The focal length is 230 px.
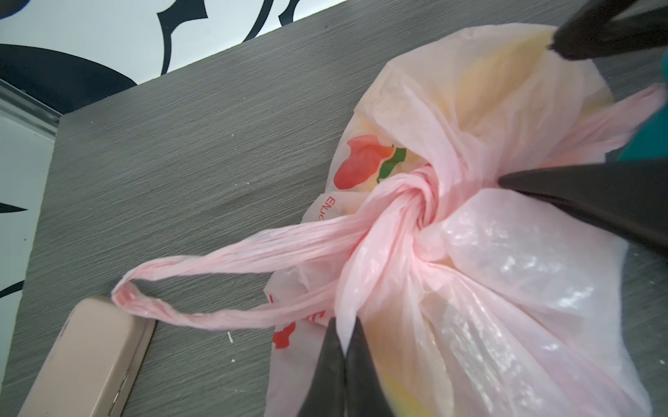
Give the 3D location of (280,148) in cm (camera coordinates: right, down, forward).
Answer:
(-7.4, -5.7, 28.0)

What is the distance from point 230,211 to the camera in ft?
0.852

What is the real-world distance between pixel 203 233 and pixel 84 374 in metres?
0.133

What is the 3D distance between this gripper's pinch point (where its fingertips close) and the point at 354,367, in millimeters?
29

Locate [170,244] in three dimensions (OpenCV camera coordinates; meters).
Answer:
(-0.190, 0.047, 0.257)

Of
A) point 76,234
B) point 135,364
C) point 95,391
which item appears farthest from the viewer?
point 76,234

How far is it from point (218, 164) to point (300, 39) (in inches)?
8.29

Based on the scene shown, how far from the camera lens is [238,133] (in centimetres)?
29.8

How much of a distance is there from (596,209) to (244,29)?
471 millimetres

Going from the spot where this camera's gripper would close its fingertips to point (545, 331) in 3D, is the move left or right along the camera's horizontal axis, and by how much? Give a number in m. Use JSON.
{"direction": "right", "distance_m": 0.075}

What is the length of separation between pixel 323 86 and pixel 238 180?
155 millimetres

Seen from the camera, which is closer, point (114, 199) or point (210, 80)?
point (114, 199)

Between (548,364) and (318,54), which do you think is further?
(318,54)

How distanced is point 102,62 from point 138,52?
5.4cm

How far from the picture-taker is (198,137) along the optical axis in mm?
308

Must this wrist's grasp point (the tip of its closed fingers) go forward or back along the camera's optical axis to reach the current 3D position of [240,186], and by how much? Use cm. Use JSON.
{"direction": "forward", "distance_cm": 17.5}

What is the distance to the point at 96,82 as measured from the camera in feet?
1.239

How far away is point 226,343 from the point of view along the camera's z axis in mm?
211

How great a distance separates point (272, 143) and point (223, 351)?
20.7cm

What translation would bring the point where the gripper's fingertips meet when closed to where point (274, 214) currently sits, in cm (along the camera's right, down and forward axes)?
(-7.1, -3.6, 15.5)

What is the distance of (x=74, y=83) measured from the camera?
0.370m

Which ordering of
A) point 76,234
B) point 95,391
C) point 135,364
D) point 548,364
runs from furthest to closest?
point 76,234, point 135,364, point 95,391, point 548,364

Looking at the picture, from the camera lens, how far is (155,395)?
0.206 m

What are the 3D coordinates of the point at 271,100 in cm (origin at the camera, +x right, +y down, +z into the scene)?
(-9.5, -12.2, 31.0)

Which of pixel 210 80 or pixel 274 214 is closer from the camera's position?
pixel 274 214

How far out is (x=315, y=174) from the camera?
258 mm

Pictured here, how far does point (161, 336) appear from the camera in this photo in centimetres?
22.3
